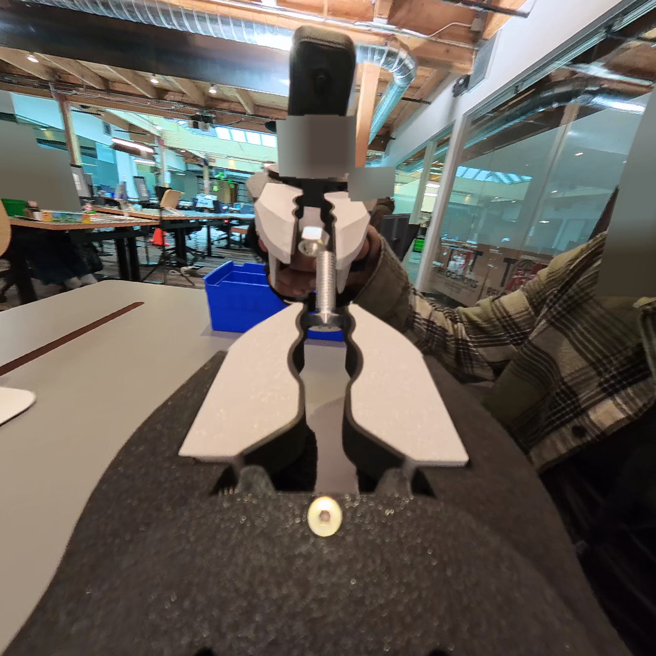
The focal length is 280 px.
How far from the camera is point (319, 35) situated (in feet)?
0.576

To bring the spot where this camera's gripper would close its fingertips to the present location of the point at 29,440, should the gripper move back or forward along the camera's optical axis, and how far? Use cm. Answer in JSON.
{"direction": "forward", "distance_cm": 11.3}

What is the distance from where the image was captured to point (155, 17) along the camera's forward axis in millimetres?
2799

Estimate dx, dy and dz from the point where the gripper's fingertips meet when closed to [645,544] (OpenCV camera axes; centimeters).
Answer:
(25.1, 18.0, 7.3)

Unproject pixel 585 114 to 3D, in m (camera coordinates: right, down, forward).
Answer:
(2.648, -2.191, 2.831)

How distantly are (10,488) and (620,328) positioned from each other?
541mm

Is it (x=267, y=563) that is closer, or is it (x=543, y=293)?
(x=267, y=563)

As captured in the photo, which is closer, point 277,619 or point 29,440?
point 277,619

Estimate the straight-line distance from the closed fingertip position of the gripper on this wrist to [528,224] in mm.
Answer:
3891

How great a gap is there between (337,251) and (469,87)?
14.783 ft

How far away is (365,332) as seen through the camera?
4.16 inches

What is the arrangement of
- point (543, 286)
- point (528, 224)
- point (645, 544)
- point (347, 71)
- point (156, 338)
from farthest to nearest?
point (528, 224) > point (156, 338) > point (543, 286) > point (645, 544) > point (347, 71)

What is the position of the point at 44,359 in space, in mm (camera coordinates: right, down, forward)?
(-388, 43, 378)

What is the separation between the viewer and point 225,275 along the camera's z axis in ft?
2.046

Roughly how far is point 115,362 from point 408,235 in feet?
6.353

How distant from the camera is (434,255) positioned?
166.01 inches

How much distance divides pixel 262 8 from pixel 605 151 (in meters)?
3.716

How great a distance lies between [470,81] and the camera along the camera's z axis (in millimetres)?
3245

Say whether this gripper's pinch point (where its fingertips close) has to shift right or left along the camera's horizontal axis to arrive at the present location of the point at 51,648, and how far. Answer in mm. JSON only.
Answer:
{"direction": "left", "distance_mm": 36}

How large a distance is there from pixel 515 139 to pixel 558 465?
4386 mm

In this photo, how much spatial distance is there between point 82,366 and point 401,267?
0.438m

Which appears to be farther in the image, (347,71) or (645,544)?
(645,544)

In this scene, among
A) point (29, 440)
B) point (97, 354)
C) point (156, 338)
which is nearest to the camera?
point (29, 440)

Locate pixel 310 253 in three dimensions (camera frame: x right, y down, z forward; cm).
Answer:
(-0.9, -3.9, 14.5)

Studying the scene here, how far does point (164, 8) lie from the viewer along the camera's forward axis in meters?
2.733

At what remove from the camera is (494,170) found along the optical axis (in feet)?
11.734

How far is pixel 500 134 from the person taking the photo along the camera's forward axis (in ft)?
11.462
